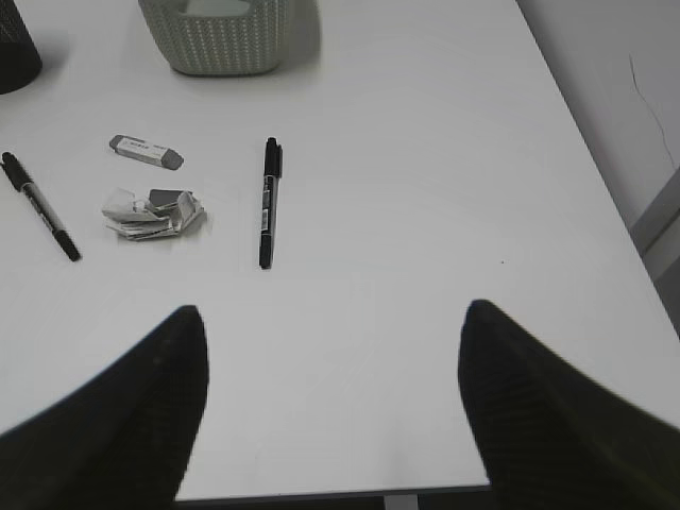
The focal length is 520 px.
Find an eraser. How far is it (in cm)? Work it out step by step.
Pixel: (138, 149)
Opposite edges: (111, 141), (182, 162)
Size in the image = √((182 − 111)² + (162 − 141)²) = 74 px
Real size ≈ 6.5 cm
Depth = focal length × real size / size in the image = 520 × 6.5 / 74 = 45.7 cm
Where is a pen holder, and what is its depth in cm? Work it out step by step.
Pixel: (206, 37)
Opposite edges: (154, 38), (288, 38)
Size in the image = 288 − 154 = 134 px
Real size ≈ 12.7 cm
Depth = focal length × real size / size in the image = 520 × 12.7 / 134 = 49.3 cm
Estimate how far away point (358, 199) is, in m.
0.442
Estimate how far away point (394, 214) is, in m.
0.432
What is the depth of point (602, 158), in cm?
51.6
